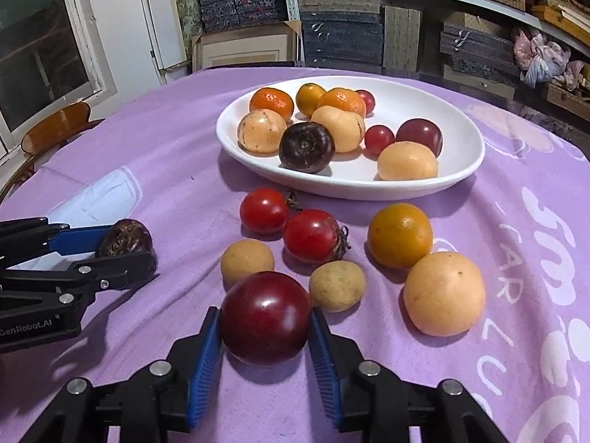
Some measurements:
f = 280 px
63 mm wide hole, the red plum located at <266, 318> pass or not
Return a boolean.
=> true
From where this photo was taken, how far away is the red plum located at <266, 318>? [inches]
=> around 4.0 in
